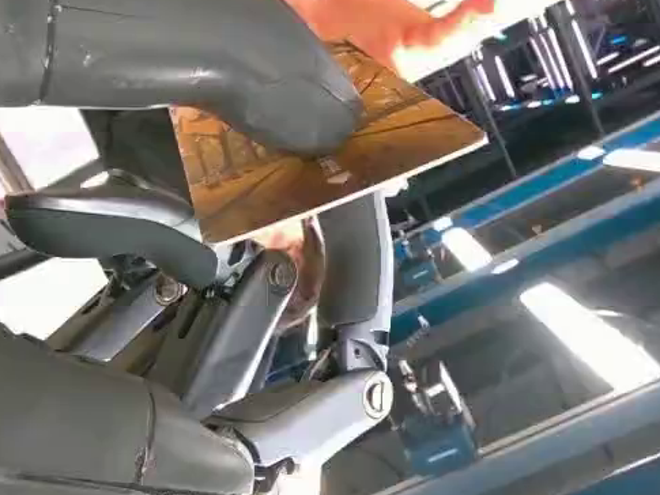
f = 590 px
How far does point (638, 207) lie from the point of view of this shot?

388.7 cm

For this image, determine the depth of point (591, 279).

385.3 cm

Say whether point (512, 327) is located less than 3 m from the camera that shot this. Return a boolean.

false

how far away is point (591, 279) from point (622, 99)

267.8 cm

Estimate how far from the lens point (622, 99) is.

566.1 cm

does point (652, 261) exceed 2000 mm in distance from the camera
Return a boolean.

true

